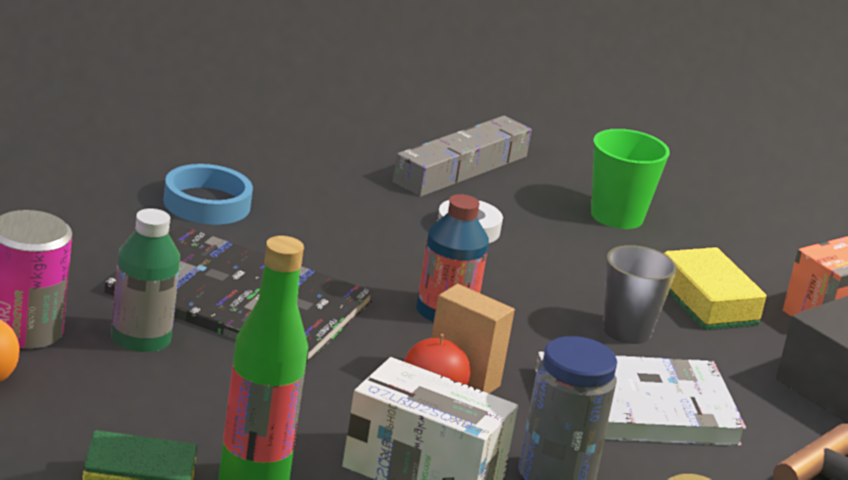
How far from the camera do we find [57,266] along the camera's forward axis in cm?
208.2

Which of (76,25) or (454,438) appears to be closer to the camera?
(454,438)

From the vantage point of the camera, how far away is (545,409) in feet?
6.529

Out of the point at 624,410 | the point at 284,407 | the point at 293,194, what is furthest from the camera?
the point at 293,194

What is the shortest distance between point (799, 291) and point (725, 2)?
90.4 cm

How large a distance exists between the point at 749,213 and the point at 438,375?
2.271 feet

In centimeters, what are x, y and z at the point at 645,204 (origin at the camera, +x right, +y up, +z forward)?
(24.1, 3.9, 250.9)

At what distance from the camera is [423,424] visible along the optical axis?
1962 millimetres

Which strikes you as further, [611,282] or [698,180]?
[698,180]

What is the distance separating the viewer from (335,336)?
2.217m

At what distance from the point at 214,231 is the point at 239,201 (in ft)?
0.141

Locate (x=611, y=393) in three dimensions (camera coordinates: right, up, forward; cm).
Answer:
(16.2, -13.2, 198.9)

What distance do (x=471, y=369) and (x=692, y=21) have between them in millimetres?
1094

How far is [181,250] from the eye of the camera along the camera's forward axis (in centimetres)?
229.9

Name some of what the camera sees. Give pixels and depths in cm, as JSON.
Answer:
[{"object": "bottle", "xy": [267, 374], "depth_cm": 189.2}]

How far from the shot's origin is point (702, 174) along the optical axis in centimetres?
267.3

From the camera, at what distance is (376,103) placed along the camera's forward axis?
2717mm

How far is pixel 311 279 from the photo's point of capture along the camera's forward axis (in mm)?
2285
